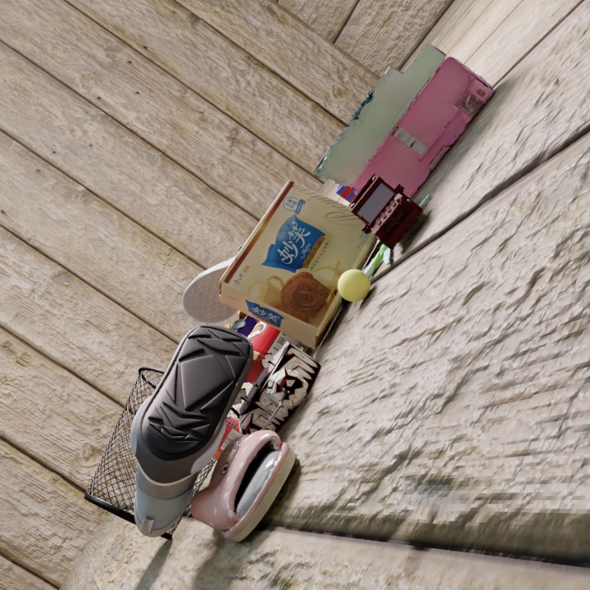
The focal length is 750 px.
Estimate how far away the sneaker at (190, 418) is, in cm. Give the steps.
Edges: (236, 332), (138, 529)
True span across the line of sight ≈ 25.8 cm
Span in the image = √((236 − 138)² + (529 − 332)²) = 220 px
Distance = focal length × true span ÷ span in the image = 750 × 25.8 ÷ 220 = 88.0 cm
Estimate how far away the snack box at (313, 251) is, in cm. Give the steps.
Edges: (330, 198), (263, 322)
True span across the line of sight ≈ 19.6 cm
Span in the image = √((330 − 263)² + (322 − 198)²) = 141 px
Distance = focal length × true span ÷ span in the image = 750 × 19.6 ÷ 141 = 104.3 cm
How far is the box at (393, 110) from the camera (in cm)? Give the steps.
Edges: (459, 60), (354, 192)
True span across the line of sight ≈ 23.0 cm
Span in the image = √((459 − 354)² + (192 − 60)²) = 169 px
Distance = focal length × true span ÷ span in the image = 750 × 23.0 ÷ 169 = 102.1 cm
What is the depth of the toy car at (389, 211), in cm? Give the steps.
Edges: (361, 190), (410, 228)
True span across the line of sight ≈ 7.9 cm
Span in the image = √((410 − 361)² + (228 − 190)²) = 62 px
Distance = focal length × true span ÷ span in the image = 750 × 7.9 ÷ 62 = 95.6 cm
